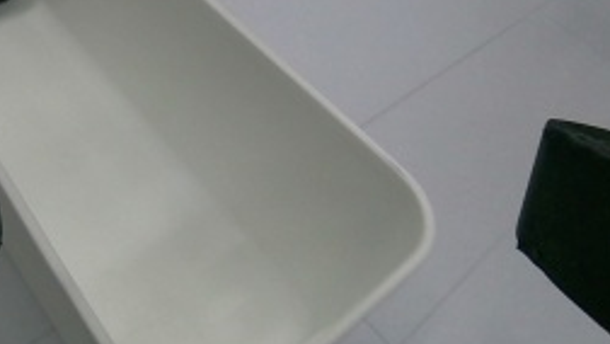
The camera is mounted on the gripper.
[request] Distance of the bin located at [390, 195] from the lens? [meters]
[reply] 0.162 m or so.
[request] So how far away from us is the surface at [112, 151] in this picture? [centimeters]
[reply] 24.4 cm.
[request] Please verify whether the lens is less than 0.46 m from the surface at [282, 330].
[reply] yes
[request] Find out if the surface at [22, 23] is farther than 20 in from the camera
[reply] no
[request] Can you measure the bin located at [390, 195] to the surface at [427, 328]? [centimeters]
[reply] roughly 10.5 cm
